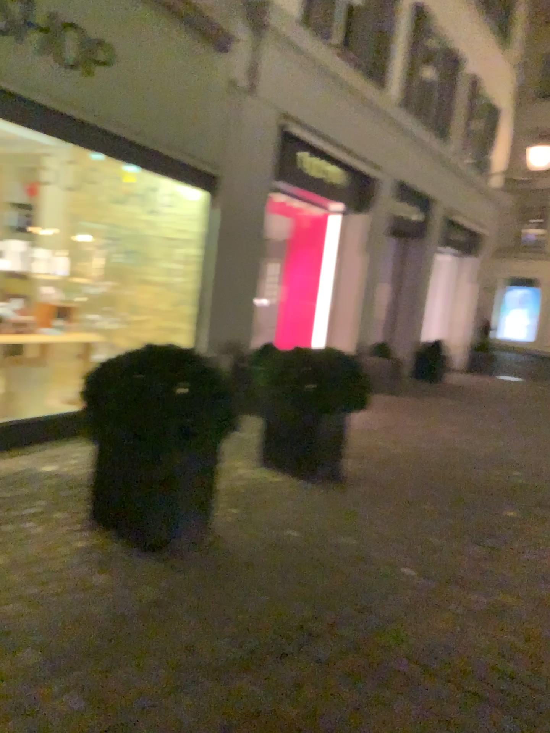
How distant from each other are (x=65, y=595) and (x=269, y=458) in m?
2.32

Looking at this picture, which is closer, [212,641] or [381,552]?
[212,641]

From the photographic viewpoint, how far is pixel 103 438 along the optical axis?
10.7 ft

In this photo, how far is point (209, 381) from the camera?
3.13 metres

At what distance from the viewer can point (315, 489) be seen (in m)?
4.23

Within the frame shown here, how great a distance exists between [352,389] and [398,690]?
7.93ft

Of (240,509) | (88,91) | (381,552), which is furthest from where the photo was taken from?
(88,91)

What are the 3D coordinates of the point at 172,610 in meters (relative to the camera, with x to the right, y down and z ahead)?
(-0.42, 1.05, 2.55)

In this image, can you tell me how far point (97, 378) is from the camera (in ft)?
10.6

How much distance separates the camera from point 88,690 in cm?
203

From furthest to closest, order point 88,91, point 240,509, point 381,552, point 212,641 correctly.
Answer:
point 88,91 > point 240,509 > point 381,552 > point 212,641

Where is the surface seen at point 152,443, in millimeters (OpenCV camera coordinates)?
(-611, 427, 3074)

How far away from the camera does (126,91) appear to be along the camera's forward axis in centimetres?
459

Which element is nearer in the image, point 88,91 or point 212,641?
point 212,641

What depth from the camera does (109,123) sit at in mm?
4484

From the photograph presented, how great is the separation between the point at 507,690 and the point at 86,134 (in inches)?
162

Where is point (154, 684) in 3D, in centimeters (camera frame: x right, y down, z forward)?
(-41, 112, 211)

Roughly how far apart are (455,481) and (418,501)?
68cm

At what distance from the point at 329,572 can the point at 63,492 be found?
161 centimetres

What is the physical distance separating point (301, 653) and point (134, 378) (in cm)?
149

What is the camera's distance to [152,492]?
314cm

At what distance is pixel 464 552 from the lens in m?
3.52
